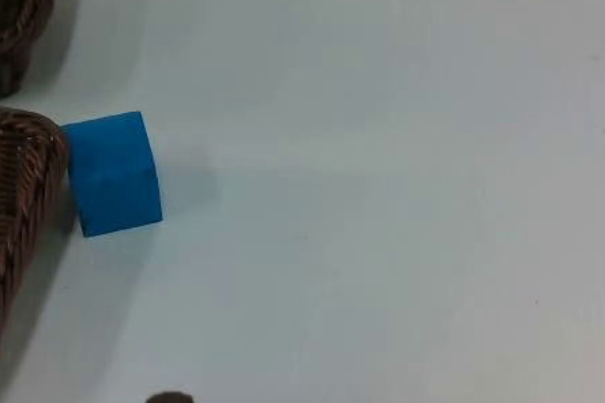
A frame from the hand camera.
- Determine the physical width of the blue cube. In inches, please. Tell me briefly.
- From the image, the width of the blue cube is estimated at 1.9 inches.
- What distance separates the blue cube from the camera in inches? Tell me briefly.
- The estimated depth of the blue cube from the camera is 18.4 inches.
